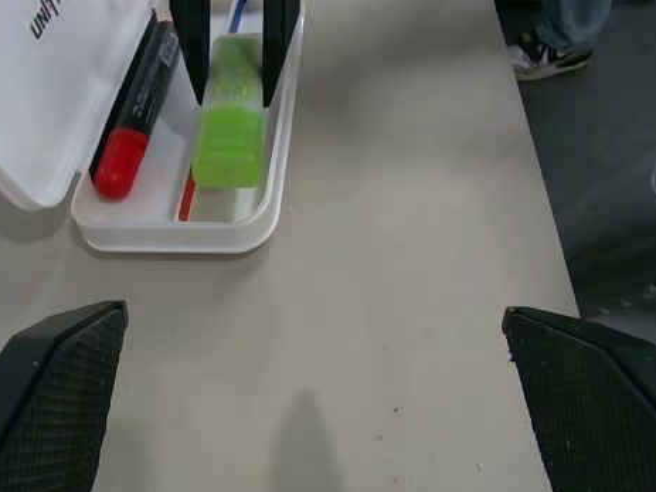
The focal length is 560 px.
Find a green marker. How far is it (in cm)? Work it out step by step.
Position in the image: (231, 132)
Endpoints: (202, 110), (262, 113)
Span in the image = sqrt((262 - 202)**2 + (113 - 110)**2) = 60 px
Actual span ~ 2.3 cm
Depth = focal length * actual span / span in the image = 560 * 2.3 / 60 = 21.5 cm
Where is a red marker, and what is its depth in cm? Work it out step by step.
Position in the image: (128, 141)
Endpoints: (124, 104), (156, 117)
Span in the image = sqrt((156 - 124)**2 + (117 - 104)**2) = 35 px
Actual span ~ 1.4 cm
Depth = focal length * actual span / span in the image = 560 * 1.4 / 35 = 22.4 cm
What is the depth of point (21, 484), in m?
0.062
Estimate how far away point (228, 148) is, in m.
0.203
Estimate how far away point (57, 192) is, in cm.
21.3
